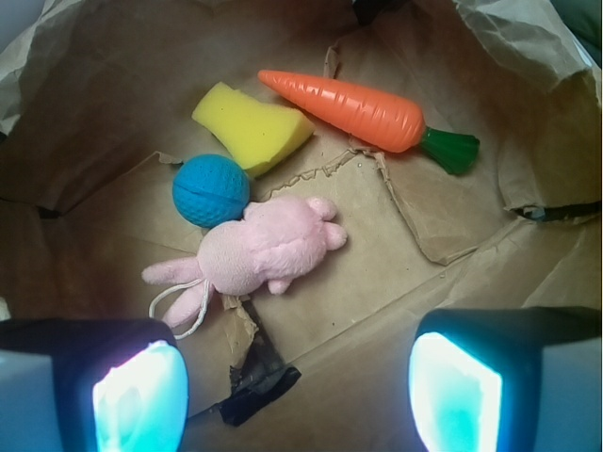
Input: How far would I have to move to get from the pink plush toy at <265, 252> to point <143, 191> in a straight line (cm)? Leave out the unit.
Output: 10.0
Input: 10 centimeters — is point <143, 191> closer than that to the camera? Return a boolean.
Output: False
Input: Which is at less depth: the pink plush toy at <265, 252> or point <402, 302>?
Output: pink plush toy at <265, 252>
